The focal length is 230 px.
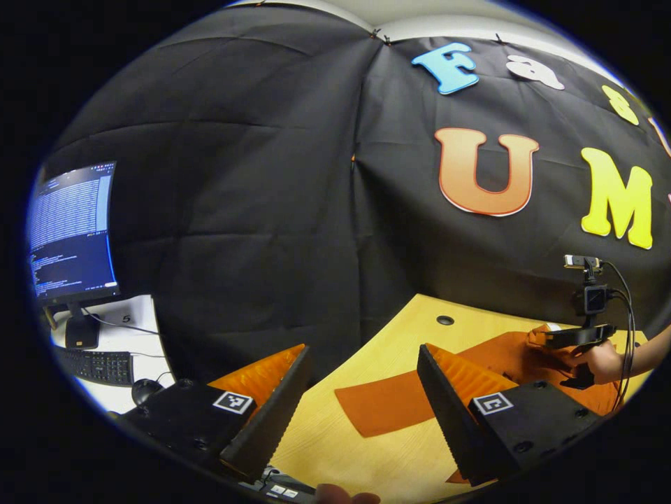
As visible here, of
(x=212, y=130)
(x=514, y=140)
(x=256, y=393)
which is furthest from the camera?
(x=212, y=130)

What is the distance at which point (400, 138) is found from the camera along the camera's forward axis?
2.141 ft

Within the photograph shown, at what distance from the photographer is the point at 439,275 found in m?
0.681

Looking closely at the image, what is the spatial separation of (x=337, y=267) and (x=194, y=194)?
1.771 feet

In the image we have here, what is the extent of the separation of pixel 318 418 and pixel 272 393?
10.82 inches

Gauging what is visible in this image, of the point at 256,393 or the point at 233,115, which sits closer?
the point at 256,393

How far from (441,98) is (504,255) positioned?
2.137 feet

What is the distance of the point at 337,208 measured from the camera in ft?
2.397

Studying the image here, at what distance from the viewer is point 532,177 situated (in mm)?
424

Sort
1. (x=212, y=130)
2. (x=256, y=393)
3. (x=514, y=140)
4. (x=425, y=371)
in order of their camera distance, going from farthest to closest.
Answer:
(x=212, y=130)
(x=514, y=140)
(x=425, y=371)
(x=256, y=393)

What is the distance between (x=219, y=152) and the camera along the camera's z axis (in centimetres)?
56.1

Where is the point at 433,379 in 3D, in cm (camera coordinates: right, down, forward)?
(5.3, 8.3, 9.8)

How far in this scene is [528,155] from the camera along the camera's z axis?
417mm

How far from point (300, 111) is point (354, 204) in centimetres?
43.2

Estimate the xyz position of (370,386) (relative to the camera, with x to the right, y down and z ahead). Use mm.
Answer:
(52, 273, 329)

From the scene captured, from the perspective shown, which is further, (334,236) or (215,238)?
(334,236)

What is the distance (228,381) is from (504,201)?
2.347ft

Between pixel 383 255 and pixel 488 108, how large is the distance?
0.717 metres

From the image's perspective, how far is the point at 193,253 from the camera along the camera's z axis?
0.574 m

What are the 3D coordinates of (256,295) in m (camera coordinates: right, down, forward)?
(-0.254, 0.152, 0.664)

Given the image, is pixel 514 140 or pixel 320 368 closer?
pixel 514 140

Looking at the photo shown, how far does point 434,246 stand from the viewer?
2.156 ft

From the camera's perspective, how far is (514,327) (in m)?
0.463
